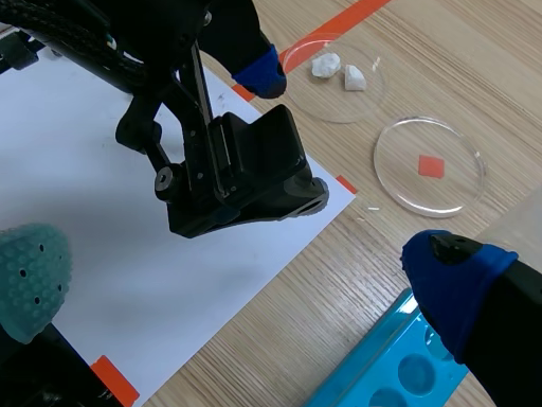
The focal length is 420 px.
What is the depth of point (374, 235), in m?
0.306
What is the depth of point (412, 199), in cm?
32.2
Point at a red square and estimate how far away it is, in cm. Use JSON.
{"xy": [432, 166], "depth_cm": 33.6}
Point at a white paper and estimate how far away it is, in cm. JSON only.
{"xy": [28, 151], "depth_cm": 29.8}
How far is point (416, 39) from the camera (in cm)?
39.3
